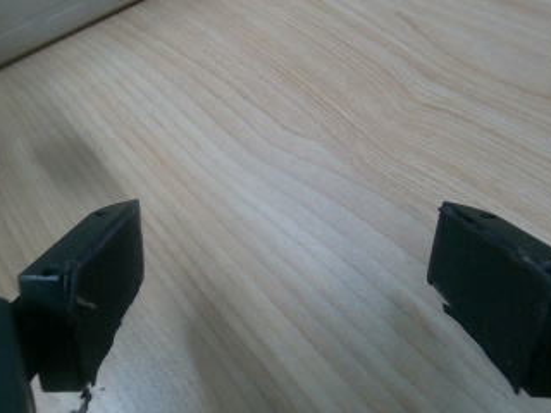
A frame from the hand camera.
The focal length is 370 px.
pixel x=95, y=155 depth (from camera) (mm) ... 155
estimated depth of pixel x=393, y=123 (mm) ... 156
pixel x=7, y=229 observed depth (mm) ... 136
pixel x=219, y=231 distance from viewpoint (mm) ... 132
